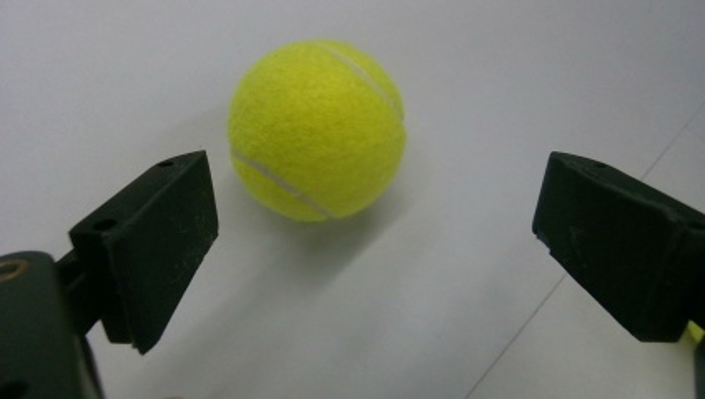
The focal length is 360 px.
Is the spot at (562,238) or the spot at (614,80) the nearer one?
Answer:
the spot at (562,238)
Estimate depth: the spot at (253,321).
Answer:
13.4 centimeters
Estimate the camera's range to the spot at (305,100).
Answer:
10.5 centimeters
